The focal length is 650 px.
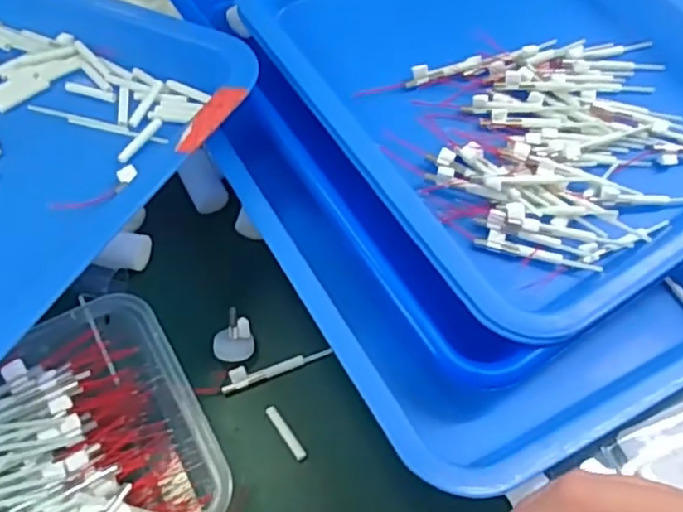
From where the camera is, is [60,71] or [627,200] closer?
[627,200]

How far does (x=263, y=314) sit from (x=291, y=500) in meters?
0.102

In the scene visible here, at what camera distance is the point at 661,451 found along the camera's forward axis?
0.317 meters

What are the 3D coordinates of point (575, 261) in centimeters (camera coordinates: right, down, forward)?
(11.9, 0.3, 32.8)

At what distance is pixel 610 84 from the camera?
1.217 ft

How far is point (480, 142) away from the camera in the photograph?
353 millimetres

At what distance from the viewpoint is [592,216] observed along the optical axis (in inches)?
13.04

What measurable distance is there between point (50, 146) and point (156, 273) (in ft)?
0.288

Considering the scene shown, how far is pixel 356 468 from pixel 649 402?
0.458 ft

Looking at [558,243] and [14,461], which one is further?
[558,243]

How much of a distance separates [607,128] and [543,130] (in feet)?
0.116

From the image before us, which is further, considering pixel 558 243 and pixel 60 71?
pixel 60 71

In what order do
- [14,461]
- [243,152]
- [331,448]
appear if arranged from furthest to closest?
[243,152] → [331,448] → [14,461]

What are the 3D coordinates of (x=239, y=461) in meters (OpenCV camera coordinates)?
(-0.050, 0.101, 0.323)

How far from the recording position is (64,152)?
0.343 m

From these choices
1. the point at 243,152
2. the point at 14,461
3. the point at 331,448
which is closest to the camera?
the point at 14,461

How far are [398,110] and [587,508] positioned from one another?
0.827 feet

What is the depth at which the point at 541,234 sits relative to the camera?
12.86 inches

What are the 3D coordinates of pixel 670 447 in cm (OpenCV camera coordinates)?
(16.2, 9.5, 31.8)

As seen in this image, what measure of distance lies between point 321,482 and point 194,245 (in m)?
0.158

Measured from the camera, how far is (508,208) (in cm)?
33.2

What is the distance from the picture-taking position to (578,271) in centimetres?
32.8

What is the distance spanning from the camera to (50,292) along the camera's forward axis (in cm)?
29.1
